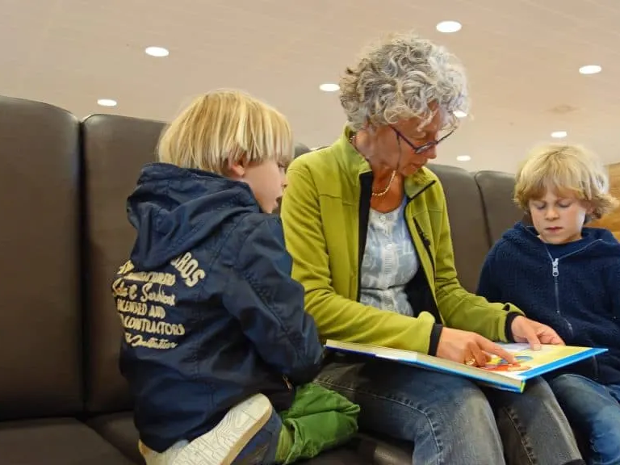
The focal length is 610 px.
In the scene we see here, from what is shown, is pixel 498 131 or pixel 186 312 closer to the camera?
pixel 186 312

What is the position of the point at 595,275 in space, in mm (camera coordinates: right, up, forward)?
(675, -102, 1421)

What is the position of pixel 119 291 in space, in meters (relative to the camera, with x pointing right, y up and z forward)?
(-0.31, -0.10, 1.02)

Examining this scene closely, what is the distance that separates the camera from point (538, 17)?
11.9ft

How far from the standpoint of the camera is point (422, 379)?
1.06 m

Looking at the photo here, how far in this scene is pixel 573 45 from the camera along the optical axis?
399cm

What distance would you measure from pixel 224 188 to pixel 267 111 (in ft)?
0.65

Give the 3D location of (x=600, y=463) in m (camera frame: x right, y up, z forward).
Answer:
(0.54, -0.43, 1.12)

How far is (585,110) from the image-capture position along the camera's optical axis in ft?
17.6

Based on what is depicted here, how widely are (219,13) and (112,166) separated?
2.52 m

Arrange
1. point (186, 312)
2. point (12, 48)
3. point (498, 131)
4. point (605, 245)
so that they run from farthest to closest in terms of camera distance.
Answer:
1. point (498, 131)
2. point (12, 48)
3. point (605, 245)
4. point (186, 312)

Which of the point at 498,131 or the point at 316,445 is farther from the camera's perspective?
the point at 498,131

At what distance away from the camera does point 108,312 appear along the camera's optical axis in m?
1.32

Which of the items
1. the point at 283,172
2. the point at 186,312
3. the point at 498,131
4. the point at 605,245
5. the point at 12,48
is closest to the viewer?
the point at 186,312

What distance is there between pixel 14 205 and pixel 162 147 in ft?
1.30

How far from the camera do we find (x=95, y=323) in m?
1.32

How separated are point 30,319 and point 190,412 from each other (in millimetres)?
514

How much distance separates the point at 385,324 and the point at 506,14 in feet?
10.1

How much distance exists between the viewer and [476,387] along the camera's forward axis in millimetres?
1021

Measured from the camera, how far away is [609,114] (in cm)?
548

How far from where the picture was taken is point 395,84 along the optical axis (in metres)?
1.28

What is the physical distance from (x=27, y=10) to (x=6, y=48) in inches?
26.8
